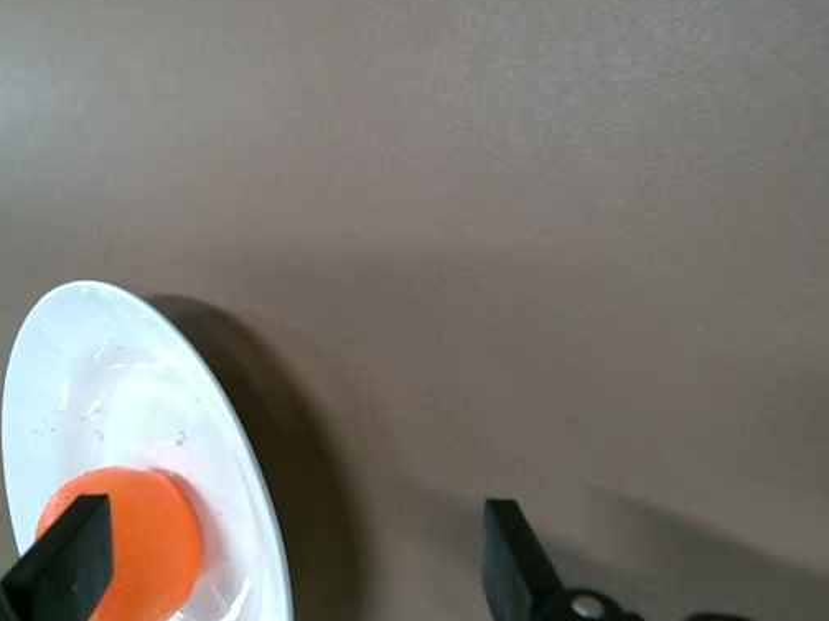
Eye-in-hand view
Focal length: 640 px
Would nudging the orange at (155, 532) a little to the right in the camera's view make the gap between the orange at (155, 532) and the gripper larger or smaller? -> smaller
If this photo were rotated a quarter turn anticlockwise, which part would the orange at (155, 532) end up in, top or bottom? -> bottom
